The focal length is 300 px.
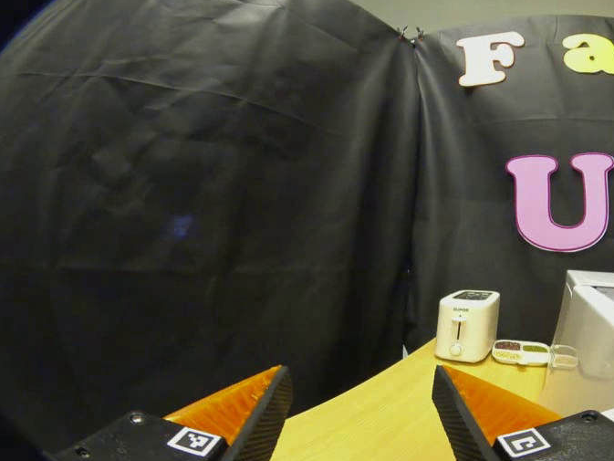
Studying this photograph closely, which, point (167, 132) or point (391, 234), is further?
point (391, 234)

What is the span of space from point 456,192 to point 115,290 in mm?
912

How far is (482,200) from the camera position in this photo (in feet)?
2.45

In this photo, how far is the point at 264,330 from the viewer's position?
21.30 inches

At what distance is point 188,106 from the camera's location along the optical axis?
472mm

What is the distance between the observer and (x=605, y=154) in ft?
1.40

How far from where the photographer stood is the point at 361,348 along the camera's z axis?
0.72 metres

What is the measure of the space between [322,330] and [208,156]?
476 millimetres

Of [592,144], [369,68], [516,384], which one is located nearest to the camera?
[516,384]

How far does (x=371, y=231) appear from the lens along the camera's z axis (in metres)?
0.76

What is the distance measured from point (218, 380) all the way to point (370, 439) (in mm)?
308

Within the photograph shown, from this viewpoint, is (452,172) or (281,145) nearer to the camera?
(281,145)

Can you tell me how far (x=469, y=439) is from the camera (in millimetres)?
61

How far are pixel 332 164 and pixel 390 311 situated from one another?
500mm

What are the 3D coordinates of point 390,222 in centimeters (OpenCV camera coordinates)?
(23.4, -2.7, 80.2)

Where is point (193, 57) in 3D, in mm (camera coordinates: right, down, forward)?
(-253, -396, 466)

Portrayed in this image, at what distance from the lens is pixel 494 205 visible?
2.346ft

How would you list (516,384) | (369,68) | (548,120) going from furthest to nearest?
(369,68), (548,120), (516,384)

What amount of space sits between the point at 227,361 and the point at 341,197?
47.7 centimetres

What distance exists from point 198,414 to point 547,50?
120.2 centimetres

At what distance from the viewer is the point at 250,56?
54.1 centimetres

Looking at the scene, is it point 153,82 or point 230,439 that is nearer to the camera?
point 230,439

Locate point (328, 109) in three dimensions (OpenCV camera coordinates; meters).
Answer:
(0.043, -0.347, 0.679)
